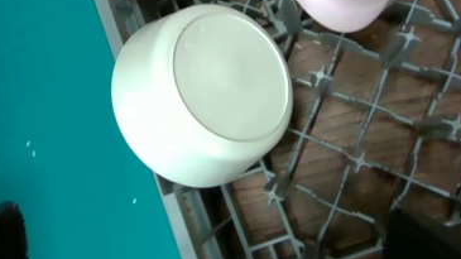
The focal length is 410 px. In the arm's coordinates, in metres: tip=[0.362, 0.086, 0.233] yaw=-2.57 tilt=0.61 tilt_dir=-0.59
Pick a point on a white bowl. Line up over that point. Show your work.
White bowl: pixel (201, 96)
Spot straight below the gripper: (286, 157)
Error right in the image ≈ -0.035 m
Error up in the image ≈ 0.039 m
Image right, in the arm's axes = (cos(yaw), sin(yaw)) = (cos(-2.57), sin(-2.57)) = (-0.841, -0.541)
Image up, in the arm's axes = (-sin(yaw), cos(yaw)) = (0.541, -0.841)
Move = error right * image right + error up * image up = -0.035 * (-0.841, -0.541) + 0.039 * (0.541, -0.841) = (0.051, -0.014) m
New position = tip + move = (0.362, 0.086) + (0.051, -0.014) = (0.413, 0.072) m
Distance to move = sqrt(0.051^2 + (-0.014)^2) = 0.053 m
Lined up before moving (within 0.02 m)? 0.053 >= 0.02, so no
